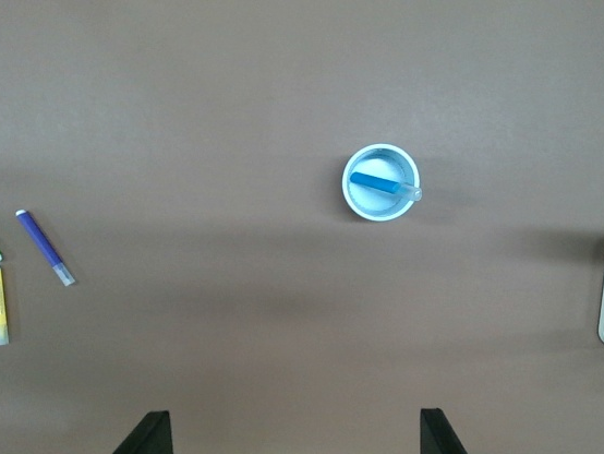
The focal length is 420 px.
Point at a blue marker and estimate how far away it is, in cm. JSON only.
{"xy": [24, 217], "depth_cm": 63.3}
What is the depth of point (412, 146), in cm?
57.7
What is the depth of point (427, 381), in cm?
64.9
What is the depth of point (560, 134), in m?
0.56
